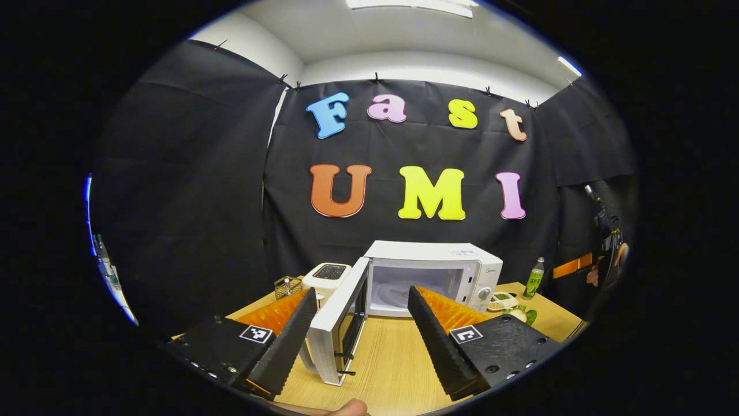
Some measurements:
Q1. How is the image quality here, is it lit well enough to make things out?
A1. It is well lit and fairly clear, though the wide lens bends things and the corners are black.

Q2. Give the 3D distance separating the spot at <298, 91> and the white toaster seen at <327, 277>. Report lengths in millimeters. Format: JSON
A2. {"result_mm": 1268}

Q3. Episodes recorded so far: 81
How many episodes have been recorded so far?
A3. 81 episodes

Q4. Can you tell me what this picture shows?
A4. A fisheye view from a two-jawed gripper facing an open white microwave on a wooden table, with colourful letters on a black cloth backdrop behind it.

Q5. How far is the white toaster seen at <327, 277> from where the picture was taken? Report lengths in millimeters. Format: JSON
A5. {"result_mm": 495}

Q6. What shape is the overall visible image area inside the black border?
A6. Roughly round

